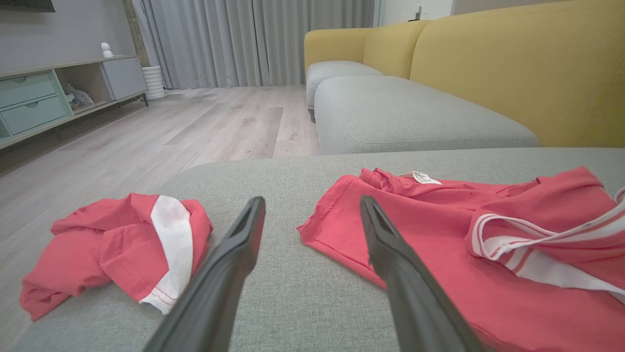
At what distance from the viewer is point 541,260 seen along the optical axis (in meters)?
0.190

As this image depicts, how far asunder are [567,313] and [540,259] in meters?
0.047

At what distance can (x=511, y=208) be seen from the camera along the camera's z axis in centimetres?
20.1

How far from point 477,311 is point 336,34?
301.7 cm

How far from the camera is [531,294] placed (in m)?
0.176

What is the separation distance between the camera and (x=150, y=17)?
9.938 feet

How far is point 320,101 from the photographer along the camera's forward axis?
123.3 centimetres

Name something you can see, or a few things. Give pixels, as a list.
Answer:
- low cabinet (29, 98)

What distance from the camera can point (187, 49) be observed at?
3262 mm

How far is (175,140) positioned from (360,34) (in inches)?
85.24

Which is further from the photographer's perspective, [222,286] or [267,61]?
[267,61]

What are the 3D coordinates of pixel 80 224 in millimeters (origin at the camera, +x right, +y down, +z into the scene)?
(-254, 42, 250)

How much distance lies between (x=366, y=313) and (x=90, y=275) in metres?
0.247

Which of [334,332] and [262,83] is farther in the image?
[262,83]

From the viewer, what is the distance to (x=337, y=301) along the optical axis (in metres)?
0.194

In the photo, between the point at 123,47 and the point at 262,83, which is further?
the point at 262,83

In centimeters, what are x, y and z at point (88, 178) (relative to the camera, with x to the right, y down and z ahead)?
(-117.3, -4.0, 119.8)

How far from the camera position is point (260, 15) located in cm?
311.9
